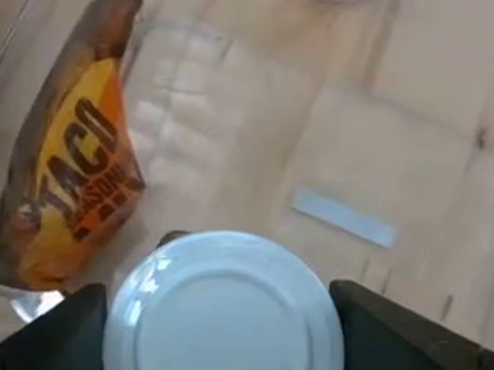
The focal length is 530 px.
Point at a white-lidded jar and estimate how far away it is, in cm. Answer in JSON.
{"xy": [220, 344], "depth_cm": 9.3}
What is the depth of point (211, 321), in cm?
9.4
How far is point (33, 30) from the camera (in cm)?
23.2
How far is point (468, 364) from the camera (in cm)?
7.0
